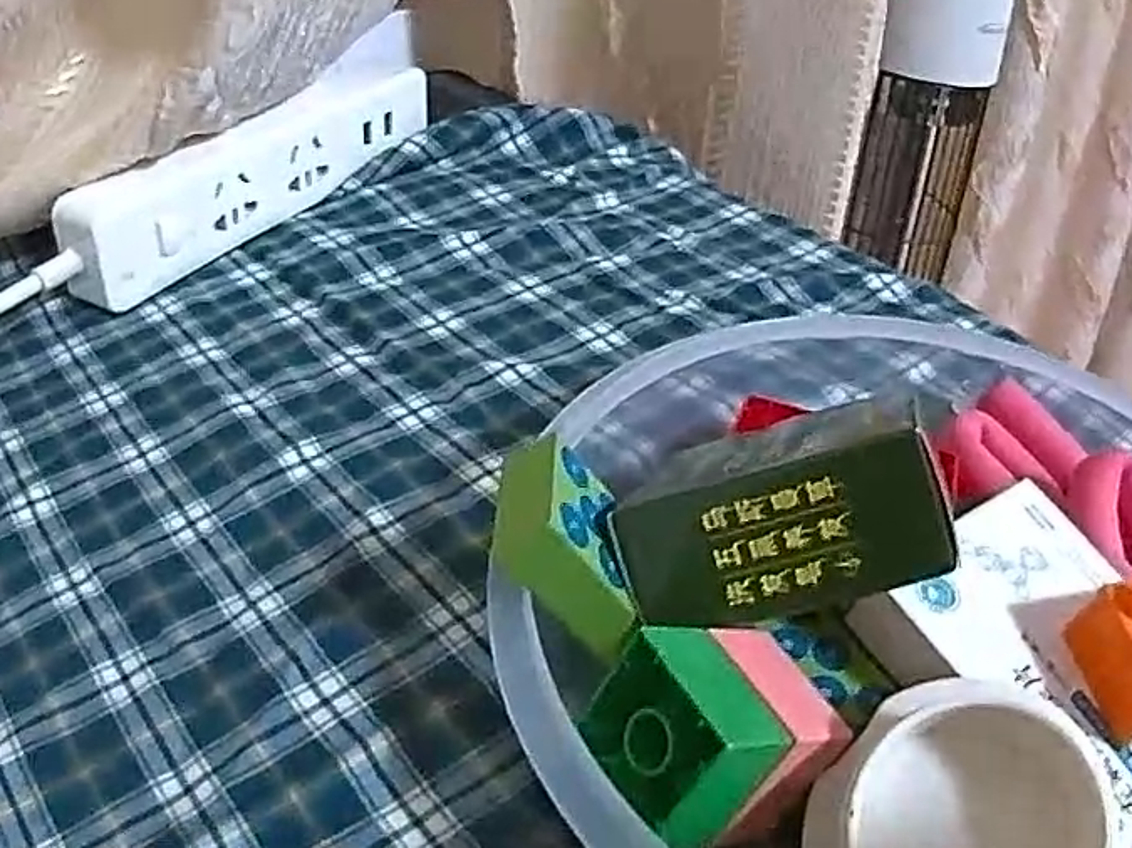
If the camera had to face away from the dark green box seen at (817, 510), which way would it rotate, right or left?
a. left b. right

a. left

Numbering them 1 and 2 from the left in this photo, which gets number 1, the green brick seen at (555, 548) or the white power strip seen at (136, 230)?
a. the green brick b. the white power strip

b. the white power strip

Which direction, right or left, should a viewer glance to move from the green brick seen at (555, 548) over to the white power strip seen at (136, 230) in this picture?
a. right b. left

b. left

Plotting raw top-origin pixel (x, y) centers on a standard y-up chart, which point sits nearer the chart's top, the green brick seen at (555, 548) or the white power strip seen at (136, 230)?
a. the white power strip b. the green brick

b. the green brick

